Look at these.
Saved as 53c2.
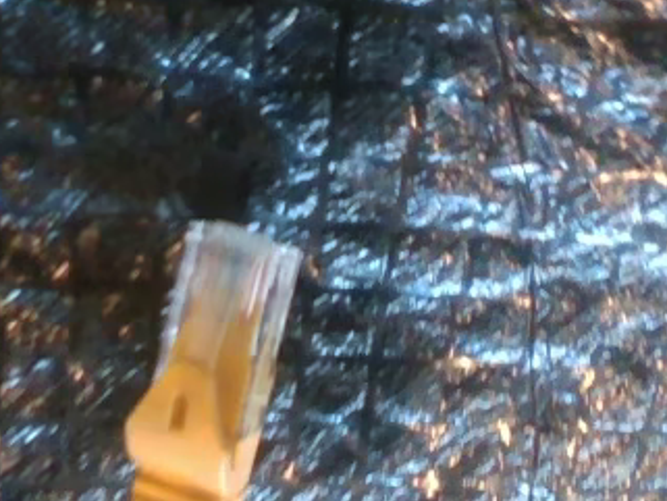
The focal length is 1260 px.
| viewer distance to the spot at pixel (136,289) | 145 mm. |
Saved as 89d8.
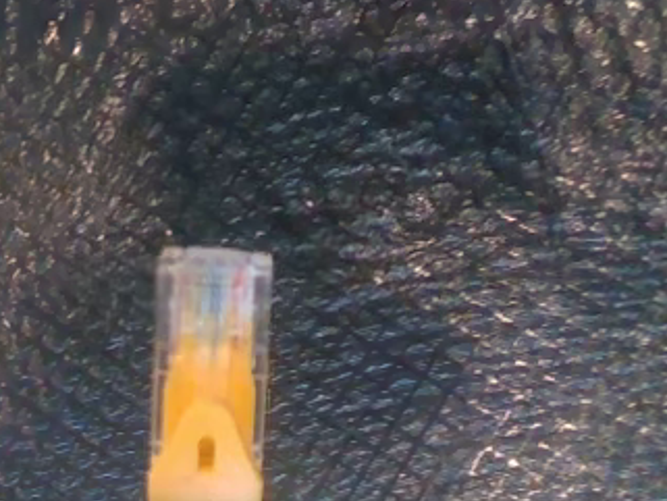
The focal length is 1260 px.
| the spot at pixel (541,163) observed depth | 391 mm. |
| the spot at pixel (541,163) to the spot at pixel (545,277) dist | 35 mm. |
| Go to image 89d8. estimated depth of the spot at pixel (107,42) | 398 mm. |
